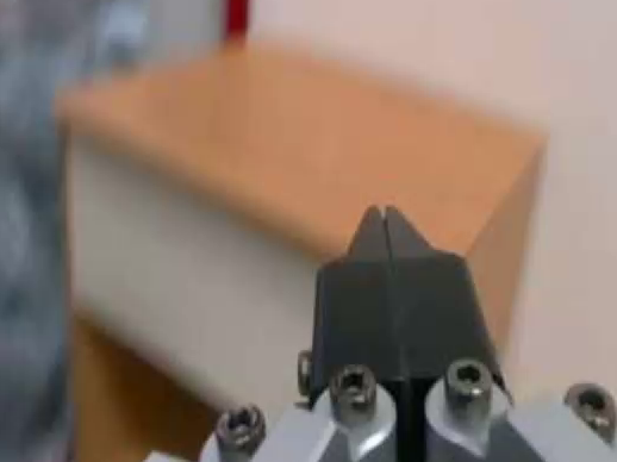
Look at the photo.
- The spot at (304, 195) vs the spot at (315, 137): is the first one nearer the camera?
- Yes
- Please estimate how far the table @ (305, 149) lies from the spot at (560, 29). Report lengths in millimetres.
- Approximately 308 millimeters
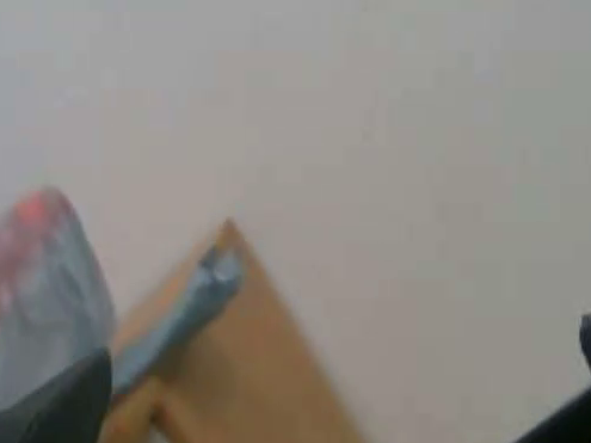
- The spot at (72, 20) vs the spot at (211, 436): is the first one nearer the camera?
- No
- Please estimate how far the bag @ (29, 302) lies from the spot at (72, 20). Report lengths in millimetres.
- Approximately 349 millimeters
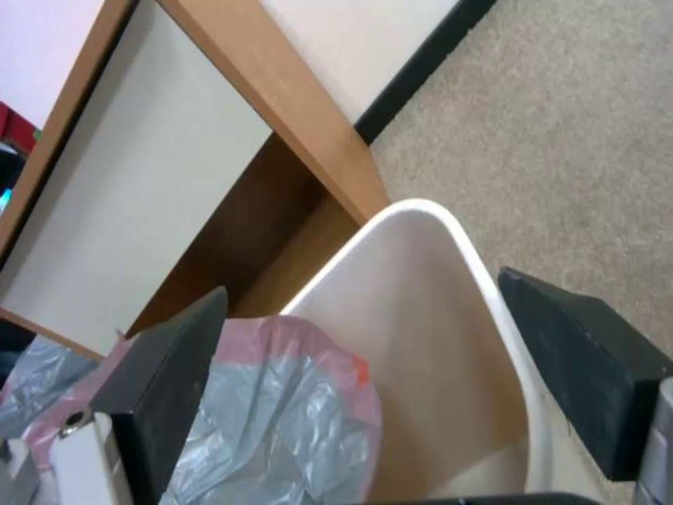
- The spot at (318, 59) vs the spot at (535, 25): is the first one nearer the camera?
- No
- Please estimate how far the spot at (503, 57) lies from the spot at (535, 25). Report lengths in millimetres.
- Approximately 59 millimeters
